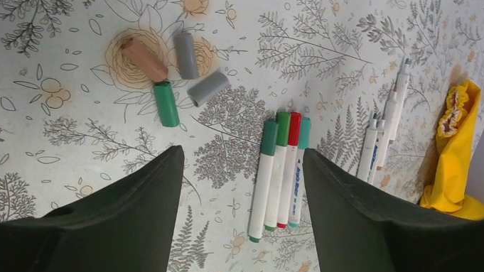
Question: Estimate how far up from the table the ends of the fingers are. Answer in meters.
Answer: 0.091

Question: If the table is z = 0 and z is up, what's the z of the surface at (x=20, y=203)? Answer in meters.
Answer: 0.000

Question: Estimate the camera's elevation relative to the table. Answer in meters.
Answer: 0.202

